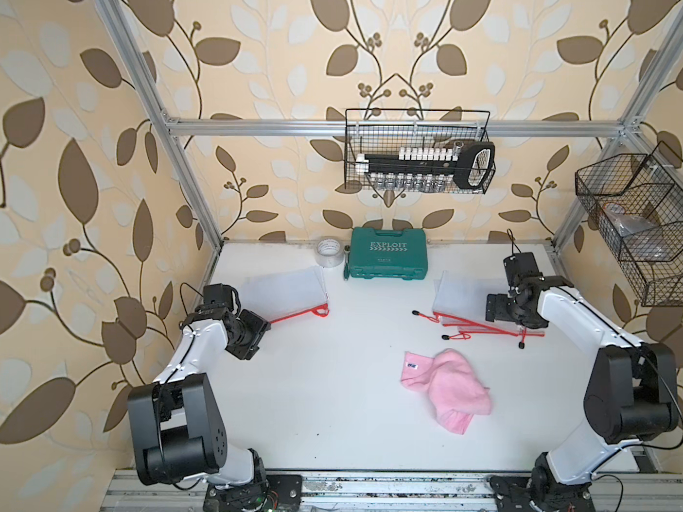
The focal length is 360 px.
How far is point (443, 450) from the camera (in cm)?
82.5
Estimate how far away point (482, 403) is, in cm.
84.2
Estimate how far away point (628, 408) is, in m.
0.47
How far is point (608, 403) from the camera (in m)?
0.47
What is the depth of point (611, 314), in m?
1.01
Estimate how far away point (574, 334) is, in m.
0.57
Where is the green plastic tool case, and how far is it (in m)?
(401, 254), 1.149 m
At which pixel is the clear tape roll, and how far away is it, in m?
(329, 252), 1.192 m
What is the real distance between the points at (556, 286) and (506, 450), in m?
0.42
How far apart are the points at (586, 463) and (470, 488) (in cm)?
27.9
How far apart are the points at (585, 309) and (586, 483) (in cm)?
32.1
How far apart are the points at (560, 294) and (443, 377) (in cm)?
35.1
